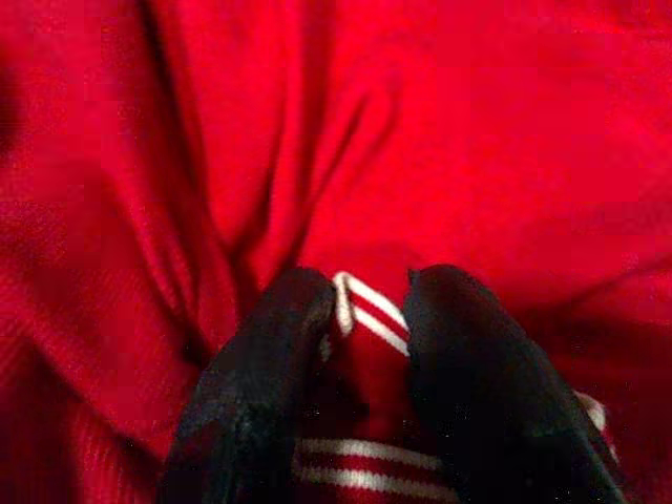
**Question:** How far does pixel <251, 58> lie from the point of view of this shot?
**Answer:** 97 millimeters

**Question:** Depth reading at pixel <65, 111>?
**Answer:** 85 millimeters

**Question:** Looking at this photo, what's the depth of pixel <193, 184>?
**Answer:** 94 millimeters

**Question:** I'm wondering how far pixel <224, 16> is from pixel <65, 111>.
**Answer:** 39 millimeters

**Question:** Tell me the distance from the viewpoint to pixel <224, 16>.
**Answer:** 93 millimeters

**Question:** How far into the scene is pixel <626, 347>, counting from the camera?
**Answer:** 98 millimeters

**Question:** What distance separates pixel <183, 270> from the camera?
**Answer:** 82 millimeters

